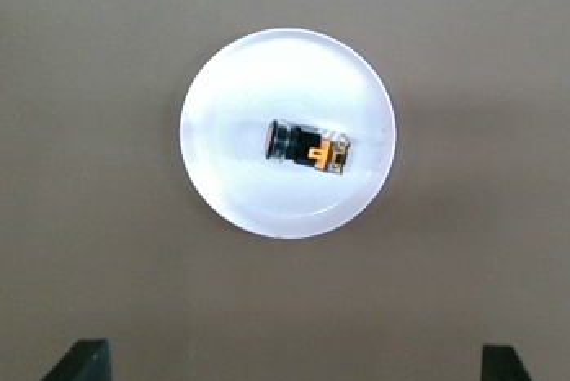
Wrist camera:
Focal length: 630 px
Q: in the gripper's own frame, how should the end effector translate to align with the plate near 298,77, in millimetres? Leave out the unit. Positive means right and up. -25, +60
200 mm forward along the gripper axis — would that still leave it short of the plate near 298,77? yes
